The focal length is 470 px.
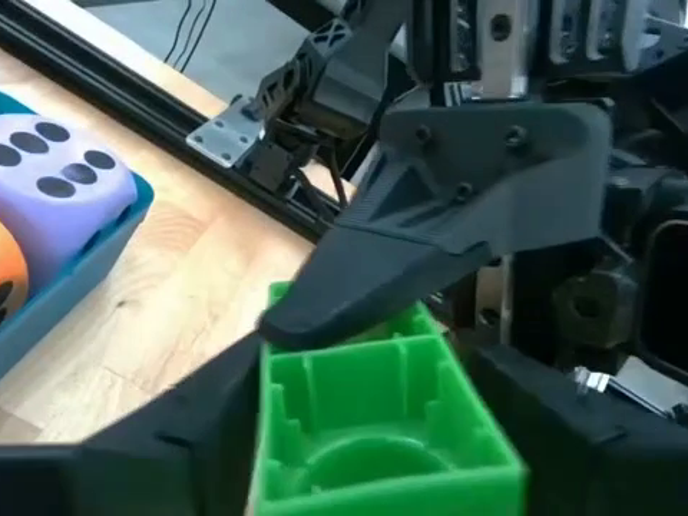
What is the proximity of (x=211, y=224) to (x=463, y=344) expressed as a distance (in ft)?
1.10

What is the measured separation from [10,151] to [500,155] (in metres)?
0.23

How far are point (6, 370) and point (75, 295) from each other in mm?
48

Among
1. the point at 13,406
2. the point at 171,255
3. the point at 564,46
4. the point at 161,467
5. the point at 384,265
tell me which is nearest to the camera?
the point at 161,467

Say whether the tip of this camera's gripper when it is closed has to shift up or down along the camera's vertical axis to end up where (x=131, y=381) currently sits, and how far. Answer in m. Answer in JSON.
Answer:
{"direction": "down", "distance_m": 0.051}

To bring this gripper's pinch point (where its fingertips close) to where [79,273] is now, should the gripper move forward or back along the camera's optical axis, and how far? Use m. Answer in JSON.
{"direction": "forward", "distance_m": 0.112}

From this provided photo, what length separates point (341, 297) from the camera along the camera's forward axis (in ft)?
0.30

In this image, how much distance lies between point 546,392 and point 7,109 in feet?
1.04

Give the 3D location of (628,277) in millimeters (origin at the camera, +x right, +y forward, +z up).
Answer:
(76, 129, -5)

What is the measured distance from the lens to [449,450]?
69mm

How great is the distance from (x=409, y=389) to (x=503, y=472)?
0.081 ft

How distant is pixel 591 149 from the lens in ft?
0.34

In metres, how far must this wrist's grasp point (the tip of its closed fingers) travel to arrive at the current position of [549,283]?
0.06

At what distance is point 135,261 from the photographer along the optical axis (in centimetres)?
32.2

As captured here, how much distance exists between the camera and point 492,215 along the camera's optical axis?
10.6 cm

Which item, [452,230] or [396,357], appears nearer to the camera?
[396,357]

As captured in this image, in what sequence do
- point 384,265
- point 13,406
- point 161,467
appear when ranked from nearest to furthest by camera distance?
point 161,467
point 384,265
point 13,406

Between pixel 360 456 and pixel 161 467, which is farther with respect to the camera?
pixel 360 456

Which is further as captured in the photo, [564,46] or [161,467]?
[564,46]

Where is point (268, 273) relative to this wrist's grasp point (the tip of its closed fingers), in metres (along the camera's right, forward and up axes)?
(-0.068, 0.287, 0.007)

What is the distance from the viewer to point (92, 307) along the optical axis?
277mm

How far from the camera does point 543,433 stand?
2.84 inches

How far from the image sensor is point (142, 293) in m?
0.31

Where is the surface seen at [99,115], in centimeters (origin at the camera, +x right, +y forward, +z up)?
(-22.9, 42.0, 13.3)

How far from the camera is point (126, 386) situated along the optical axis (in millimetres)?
255

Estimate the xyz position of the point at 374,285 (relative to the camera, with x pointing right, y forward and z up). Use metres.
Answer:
(0.006, 0.094, -0.006)

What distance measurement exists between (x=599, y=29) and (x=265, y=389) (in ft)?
0.37
